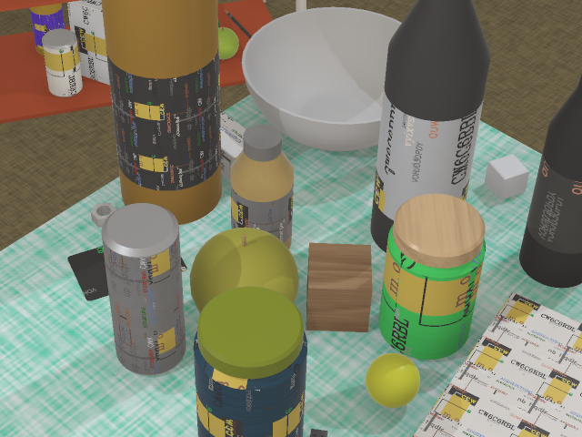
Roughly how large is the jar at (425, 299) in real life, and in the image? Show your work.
True size ≈ 12.7 cm
Edges: (414, 356), (446, 195)
Size in pixels = √((446 − 414)² + (356 − 195)²) = 164 px
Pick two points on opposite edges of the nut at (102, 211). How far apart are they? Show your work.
True size ≈ 2.2 cm
Edges: (93, 221), (110, 203)
Size in pixels = √((110 − 93)² + (221 − 203)²) = 25 px
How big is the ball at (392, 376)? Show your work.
True size ≈ 3.8 cm
Edges: (392, 353), (392, 407)
Size in pixels = 407 − 353 = 54 px
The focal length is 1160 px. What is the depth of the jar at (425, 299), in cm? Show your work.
Depth = focal length × true size ÷ size in pixels = 1160 × 12.7 ÷ 164 = 89.8 cm
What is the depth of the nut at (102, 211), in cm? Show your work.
Depth = focal length × true size ÷ size in pixels = 1160 × 2.2 ÷ 25 = 102.1 cm
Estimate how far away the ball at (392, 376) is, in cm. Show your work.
Depth = focal length × true size ÷ size in pixels = 1160 × 3.8 ÷ 54 = 81.6 cm
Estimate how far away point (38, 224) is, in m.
2.040
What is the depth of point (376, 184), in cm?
94.9
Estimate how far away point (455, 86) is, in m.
0.840
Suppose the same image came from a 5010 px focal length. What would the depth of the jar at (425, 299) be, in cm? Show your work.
Depth = focal length × true size ÷ size in pixels = 5010 × 12.7 ÷ 164 = 388.0 cm
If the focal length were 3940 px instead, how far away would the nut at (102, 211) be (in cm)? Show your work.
Depth = focal length × true size ÷ size in pixels = 3940 × 2.2 ÷ 25 = 346.7 cm
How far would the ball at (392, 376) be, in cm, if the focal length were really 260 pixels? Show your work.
Depth = focal length × true size ÷ size in pixels = 260 × 3.8 ÷ 54 = 18.3 cm
